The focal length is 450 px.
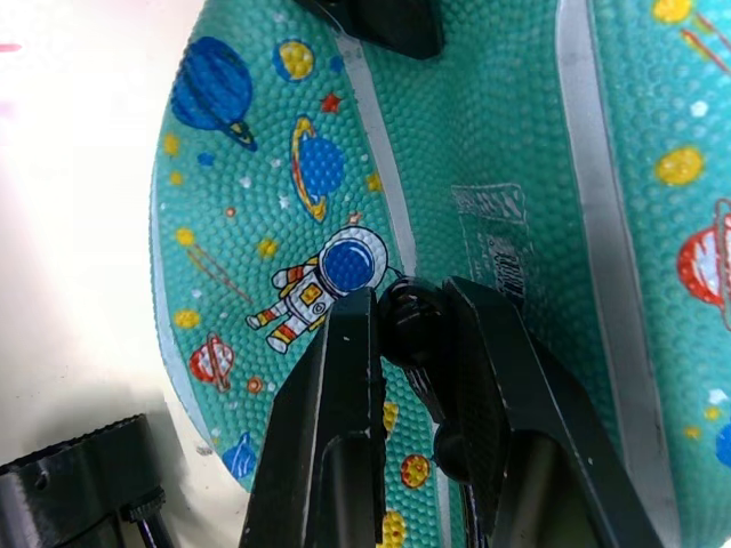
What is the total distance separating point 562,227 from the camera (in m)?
0.072

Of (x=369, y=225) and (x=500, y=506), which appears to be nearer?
(x=500, y=506)

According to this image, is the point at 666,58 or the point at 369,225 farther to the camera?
the point at 369,225

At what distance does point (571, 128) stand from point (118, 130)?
14.8 centimetres

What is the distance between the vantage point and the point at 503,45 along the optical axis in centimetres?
7.4

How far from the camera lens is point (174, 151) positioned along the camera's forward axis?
9.1 centimetres

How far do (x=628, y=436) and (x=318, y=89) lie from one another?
88 mm

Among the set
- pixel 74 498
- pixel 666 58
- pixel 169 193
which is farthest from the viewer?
pixel 74 498

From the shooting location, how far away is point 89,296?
0.148m

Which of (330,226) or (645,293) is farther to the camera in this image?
(330,226)

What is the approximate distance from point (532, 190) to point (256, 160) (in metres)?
0.056

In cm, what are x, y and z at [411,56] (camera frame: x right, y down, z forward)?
(0.9, -4.4, 9.1)

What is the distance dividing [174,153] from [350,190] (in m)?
0.039

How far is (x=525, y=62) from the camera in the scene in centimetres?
7.0

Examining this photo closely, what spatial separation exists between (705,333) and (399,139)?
7.1 cm

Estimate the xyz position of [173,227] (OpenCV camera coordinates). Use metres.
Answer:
(-0.040, -0.009, 0.094)

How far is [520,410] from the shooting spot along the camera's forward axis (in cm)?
6.2

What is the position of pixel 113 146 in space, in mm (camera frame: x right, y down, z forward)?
(-86, -43, 153)

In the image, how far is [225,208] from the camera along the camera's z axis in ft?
0.314

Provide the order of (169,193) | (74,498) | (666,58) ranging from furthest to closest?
1. (74,498)
2. (169,193)
3. (666,58)

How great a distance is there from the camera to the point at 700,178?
2.37 inches

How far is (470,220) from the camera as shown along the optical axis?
9.8 centimetres

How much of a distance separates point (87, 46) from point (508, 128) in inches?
5.93
